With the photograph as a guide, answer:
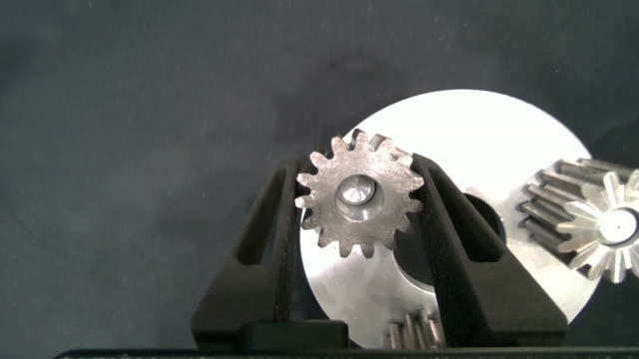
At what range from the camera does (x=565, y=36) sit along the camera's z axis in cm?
13.5

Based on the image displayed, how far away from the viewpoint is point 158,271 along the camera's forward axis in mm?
180

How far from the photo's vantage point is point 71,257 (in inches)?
7.27

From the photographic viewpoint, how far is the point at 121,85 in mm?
160

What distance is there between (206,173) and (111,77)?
6.6 cm

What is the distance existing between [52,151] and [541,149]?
0.241m

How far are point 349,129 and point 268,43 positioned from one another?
5.5cm

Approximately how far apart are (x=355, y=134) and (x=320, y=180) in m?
0.018

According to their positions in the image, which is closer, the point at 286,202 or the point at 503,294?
the point at 503,294

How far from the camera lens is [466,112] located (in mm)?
138

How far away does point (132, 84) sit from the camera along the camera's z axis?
0.524ft

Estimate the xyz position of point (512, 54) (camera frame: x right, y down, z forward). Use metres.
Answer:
(0.081, -0.054, 0.138)

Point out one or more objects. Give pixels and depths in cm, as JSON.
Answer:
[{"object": "round silver plate", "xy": [469, 130], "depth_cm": 14.0}, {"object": "larger gear", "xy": [356, 203], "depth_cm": 11.0}]

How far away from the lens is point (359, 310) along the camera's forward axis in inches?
6.23

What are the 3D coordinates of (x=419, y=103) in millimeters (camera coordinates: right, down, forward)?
(41, -33, 139)

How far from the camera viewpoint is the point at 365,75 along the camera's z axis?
5.78 inches

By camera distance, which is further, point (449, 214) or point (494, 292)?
point (449, 214)

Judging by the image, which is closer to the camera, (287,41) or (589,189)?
(589,189)
